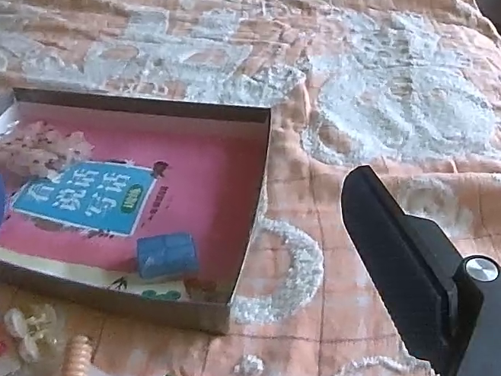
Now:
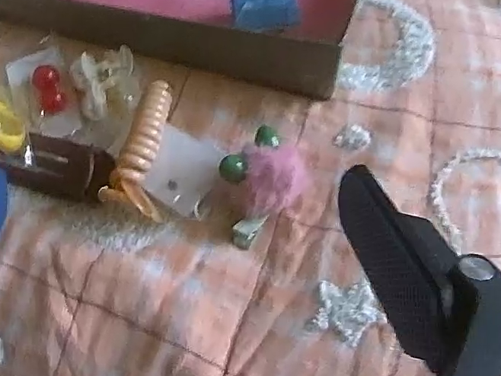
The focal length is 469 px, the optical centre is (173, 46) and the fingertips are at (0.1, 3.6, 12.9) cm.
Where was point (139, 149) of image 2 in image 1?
out of view
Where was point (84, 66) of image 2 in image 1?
[16, 321]
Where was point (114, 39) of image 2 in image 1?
[38, 289]
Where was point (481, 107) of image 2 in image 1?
[366, 321]
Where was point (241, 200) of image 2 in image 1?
out of view
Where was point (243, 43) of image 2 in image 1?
[148, 304]
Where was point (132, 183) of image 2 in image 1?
out of view
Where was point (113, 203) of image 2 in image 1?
out of view
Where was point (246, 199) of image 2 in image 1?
out of view
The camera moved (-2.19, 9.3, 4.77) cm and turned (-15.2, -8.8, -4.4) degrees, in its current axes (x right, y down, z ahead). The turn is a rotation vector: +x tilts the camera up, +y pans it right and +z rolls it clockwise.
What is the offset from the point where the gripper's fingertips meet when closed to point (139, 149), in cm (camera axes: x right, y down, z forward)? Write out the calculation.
Same point in image 1: out of view, so can't triangulate
Depth ≈ 22.9 cm
Right of the camera = (x − centre x) × depth ÷ focal length = (139 − 173) × 22.9 ÷ 469 = -1.7 cm
Down from the camera = (y − centre y) × depth ÷ focal length = (149 − 46) × 22.9 ÷ 469 = 5.0 cm
From the fingertips = (right, down, depth) − fingertips = (-1.7, 5.0, 22.9) − (0.1, 3.6, 12.9) = (-1.8, 1.4, 10.0) cm
Between the fingers? no
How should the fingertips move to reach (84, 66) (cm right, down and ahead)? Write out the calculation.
Same point in image 1: (16, 321)
Lens distortion: too large to triangulate
Depth ≈ 27.3 cm
Right of the camera = (x − centre x) × depth ÷ focal length = (84 − 173) × 27.3 ÷ 469 = -5.2 cm
Down from the camera = (y − centre y) × depth ÷ focal length = (66 − 46) × 27.3 ÷ 469 = 1.2 cm
From the fingertips = (right, down, depth) − fingertips = (-5.2, 1.2, 27.3) − (0.1, 3.6, 12.9) = (-5.3, -2.4, 14.4) cm
Between the fingers? no
